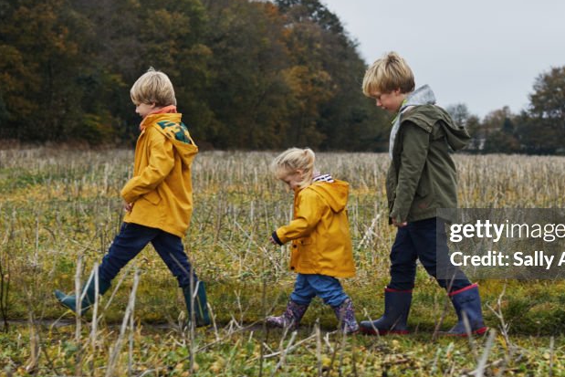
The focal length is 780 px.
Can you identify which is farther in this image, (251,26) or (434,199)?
(251,26)

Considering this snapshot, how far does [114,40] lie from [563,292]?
134 ft

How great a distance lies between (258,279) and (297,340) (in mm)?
1856

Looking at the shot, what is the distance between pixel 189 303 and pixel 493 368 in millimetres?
2452

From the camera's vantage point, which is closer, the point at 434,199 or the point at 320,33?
the point at 434,199

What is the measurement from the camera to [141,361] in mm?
4743

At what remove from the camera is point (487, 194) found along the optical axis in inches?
460

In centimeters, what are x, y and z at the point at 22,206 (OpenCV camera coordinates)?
(-399, 27, 1245)

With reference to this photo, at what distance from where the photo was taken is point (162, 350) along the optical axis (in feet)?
16.3

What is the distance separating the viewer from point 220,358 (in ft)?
15.4

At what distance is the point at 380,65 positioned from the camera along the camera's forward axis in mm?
5377

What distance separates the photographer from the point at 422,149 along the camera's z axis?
5.25 metres

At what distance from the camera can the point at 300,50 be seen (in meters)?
67.0

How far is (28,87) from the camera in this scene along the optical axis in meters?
41.4

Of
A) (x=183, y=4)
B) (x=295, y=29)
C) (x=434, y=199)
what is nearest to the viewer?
(x=434, y=199)

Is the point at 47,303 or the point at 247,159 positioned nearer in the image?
the point at 47,303

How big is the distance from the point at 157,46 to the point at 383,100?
4374cm

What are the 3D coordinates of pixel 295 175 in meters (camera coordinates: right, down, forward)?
(0.10, -0.09, 5.74)

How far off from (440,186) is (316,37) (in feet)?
217

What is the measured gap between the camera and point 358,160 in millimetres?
23790

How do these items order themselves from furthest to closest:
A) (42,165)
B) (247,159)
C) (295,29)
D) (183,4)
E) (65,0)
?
1. (295,29)
2. (183,4)
3. (65,0)
4. (247,159)
5. (42,165)

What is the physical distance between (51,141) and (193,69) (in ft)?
39.1

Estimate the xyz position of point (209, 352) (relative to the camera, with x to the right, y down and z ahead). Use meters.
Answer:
(-0.44, 1.00, 4.88)
